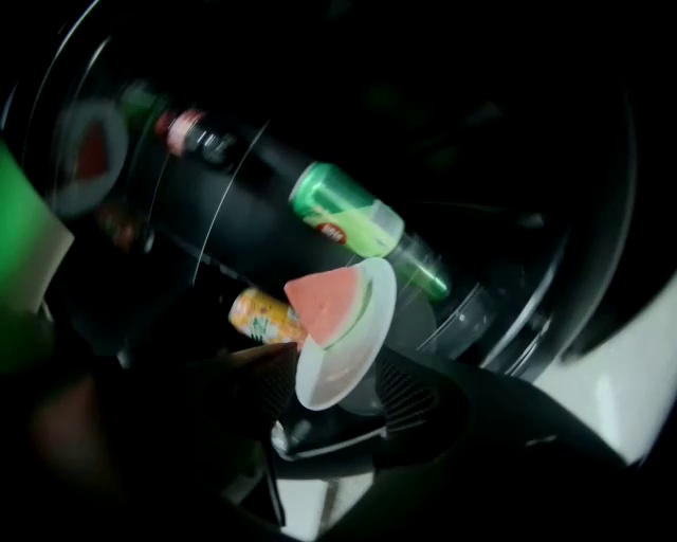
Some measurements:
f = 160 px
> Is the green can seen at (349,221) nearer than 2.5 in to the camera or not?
No.
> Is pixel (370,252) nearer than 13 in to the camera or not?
Yes.
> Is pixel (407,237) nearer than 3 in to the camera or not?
No.
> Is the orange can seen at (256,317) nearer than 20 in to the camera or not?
Yes.
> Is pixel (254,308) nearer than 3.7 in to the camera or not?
No.
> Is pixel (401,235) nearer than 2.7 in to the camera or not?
No.
